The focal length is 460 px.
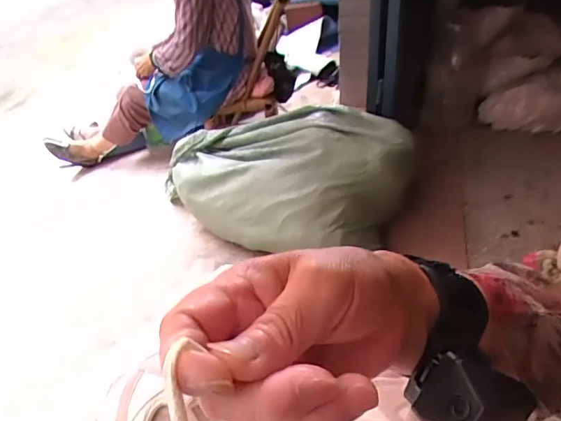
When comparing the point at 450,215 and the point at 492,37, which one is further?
the point at 492,37

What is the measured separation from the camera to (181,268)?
1408mm

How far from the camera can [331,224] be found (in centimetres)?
124.2

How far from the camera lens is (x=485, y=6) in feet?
6.840

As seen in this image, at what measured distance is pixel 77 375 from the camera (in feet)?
3.612

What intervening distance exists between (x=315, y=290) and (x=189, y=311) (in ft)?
0.152

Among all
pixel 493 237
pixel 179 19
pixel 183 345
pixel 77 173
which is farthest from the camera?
pixel 77 173

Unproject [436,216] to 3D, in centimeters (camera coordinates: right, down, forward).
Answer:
(52.3, 1.9, 152.7)

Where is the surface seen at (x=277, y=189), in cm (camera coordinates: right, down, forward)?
(-0.8, -6.0, 130.7)

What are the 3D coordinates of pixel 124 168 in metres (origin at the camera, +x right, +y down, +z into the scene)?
(-0.712, -0.192, 2.081)

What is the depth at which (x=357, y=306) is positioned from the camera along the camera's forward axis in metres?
0.177

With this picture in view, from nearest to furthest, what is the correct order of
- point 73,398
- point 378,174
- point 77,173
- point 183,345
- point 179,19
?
point 183,345
point 73,398
point 378,174
point 179,19
point 77,173

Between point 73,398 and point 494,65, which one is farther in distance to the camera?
point 494,65

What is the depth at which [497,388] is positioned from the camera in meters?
0.236

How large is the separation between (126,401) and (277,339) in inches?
17.11

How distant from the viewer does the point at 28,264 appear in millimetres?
1977

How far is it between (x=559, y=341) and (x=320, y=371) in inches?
6.88

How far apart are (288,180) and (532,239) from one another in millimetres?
775

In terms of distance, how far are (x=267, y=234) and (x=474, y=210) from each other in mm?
684

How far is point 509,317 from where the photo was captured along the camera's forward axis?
249mm

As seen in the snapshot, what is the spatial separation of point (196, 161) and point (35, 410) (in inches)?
30.71

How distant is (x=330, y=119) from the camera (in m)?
1.260

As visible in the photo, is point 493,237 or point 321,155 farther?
point 493,237
